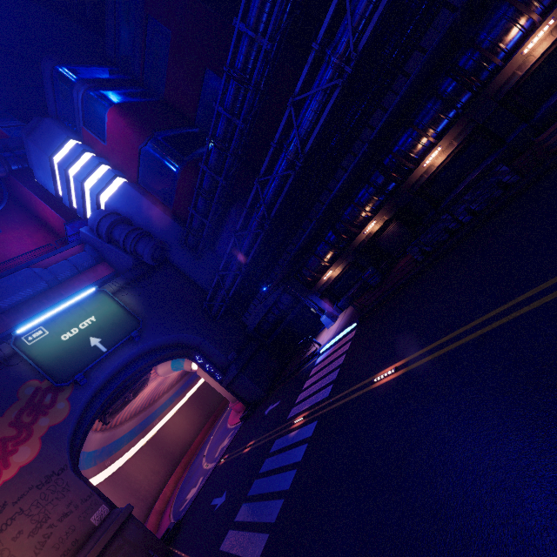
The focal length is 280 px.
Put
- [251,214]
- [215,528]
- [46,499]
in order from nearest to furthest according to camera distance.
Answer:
1. [215,528]
2. [46,499]
3. [251,214]

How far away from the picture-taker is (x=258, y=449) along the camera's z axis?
17125 mm

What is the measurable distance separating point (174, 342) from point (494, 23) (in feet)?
101

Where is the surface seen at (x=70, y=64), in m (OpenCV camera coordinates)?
(-23.36, -24.05, 31.34)

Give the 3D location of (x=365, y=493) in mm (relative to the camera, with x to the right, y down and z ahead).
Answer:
(2067, 5142, 6648)

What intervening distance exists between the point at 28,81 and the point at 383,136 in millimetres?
75680

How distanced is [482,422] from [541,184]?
29.4 feet

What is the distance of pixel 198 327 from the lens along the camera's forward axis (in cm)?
2855

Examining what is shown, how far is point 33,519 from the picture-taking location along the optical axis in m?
16.7

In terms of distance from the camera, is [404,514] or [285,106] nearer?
[404,514]

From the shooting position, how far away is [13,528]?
53.1 feet

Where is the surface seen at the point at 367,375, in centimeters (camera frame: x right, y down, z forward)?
(351, 382, 1097)

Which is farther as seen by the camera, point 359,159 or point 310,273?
point 310,273

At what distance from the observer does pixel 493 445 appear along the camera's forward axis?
15.7 feet

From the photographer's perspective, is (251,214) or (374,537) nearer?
(374,537)

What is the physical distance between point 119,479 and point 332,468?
121ft

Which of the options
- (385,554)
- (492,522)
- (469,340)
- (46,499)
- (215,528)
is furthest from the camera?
(46,499)

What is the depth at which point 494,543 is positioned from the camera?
3.85 metres

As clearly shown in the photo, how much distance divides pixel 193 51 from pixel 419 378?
3670 cm

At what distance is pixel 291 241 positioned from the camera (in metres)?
21.3

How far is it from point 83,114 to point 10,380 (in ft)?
92.5

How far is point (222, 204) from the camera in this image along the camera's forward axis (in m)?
27.0

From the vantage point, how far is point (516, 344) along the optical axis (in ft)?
19.2
